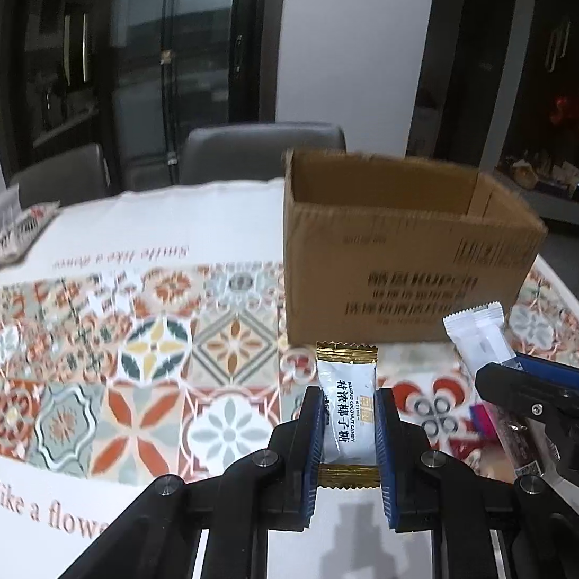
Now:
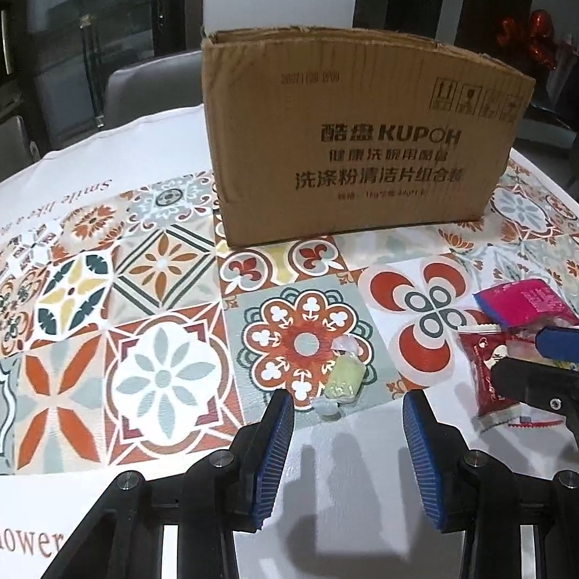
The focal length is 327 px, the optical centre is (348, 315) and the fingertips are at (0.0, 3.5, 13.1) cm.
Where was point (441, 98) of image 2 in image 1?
[464, 253]
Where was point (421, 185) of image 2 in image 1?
[442, 316]
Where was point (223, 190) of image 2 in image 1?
[290, 305]
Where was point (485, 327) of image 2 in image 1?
[469, 434]
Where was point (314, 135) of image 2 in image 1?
[363, 279]
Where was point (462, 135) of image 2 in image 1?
[479, 280]
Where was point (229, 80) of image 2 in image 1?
[304, 236]
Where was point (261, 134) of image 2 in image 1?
[324, 275]
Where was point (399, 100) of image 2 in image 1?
[430, 256]
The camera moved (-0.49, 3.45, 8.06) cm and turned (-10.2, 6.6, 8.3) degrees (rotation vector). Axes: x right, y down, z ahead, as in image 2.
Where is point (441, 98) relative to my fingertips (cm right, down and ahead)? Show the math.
In image 1: (464, 253)
Lens distortion: too large to triangulate
Depth ≈ 17.3 cm
Right of the camera ≈ 6.1 cm
Down from the camera ≈ -14.2 cm
Offset = (right, down, depth) - fingertips = (6.1, -14.2, 17.3) - (0.0, 3.5, 13.1) = (6.1, -17.7, 4.2) cm
Between the fingers? no
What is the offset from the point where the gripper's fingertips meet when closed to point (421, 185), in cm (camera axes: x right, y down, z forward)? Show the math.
In image 1: (442, 316)
Lens distortion: too large to triangulate
Depth ≈ 23.4 cm
Right of the camera ≈ 5.7 cm
Down from the camera ≈ -10.0 cm
Offset = (right, down, depth) - fingertips = (5.7, -10.0, 23.4) - (0.0, 3.5, 13.1) = (5.7, -13.5, 10.3) cm
Between the fingers? no
